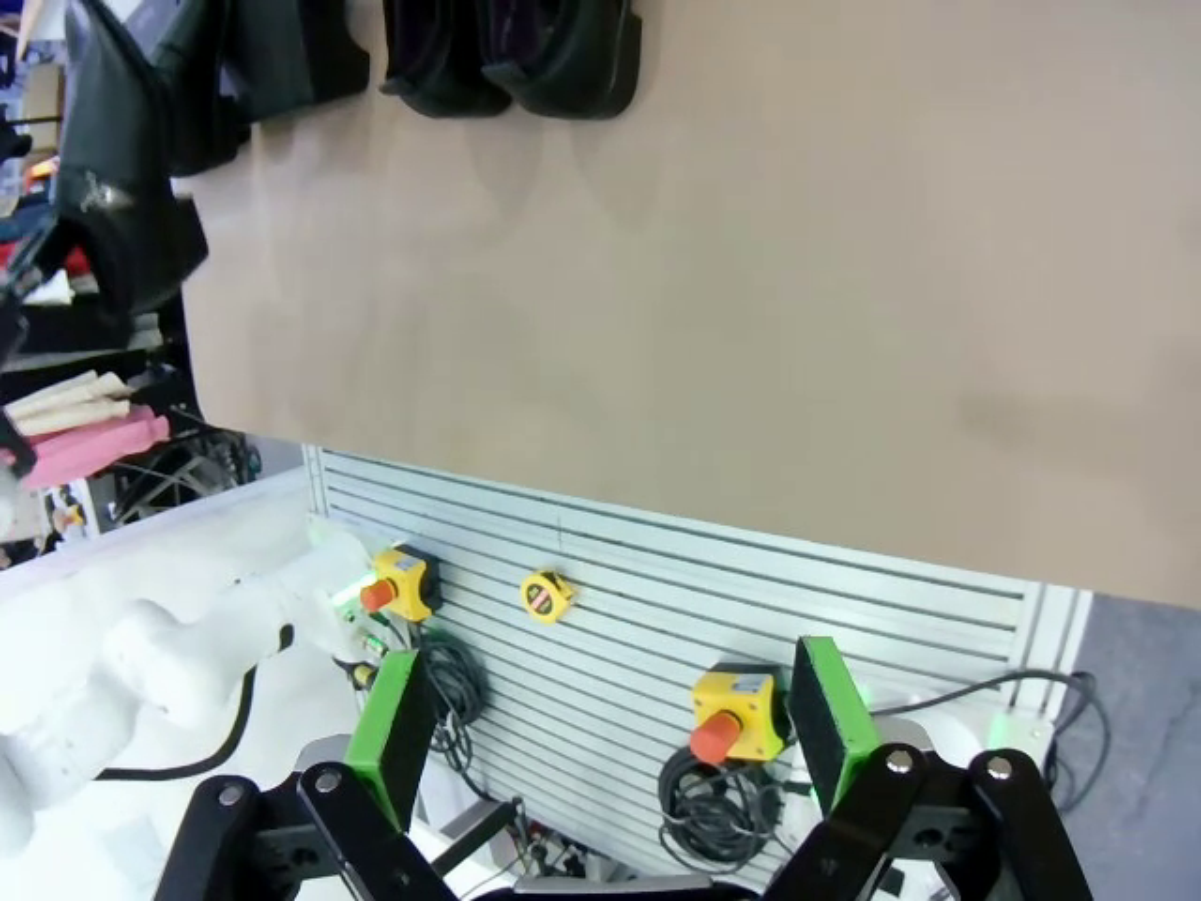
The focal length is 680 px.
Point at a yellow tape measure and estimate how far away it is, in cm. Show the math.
Location: (548, 595)
Opposite edges: (528, 577), (564, 613)
Span in pixels = √((564 − 528)² + (613 − 577)²) = 51 px
Physical span ≈ 5.8 cm
Distance from the camera = focal length × physical span ÷ span in pixels = 680 × 5.8 ÷ 51 = 77.3 cm
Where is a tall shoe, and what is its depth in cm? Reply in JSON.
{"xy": [139, 233], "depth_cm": 39.4}
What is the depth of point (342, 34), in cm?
49.9
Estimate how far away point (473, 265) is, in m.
0.526
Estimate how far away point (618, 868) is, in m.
0.871
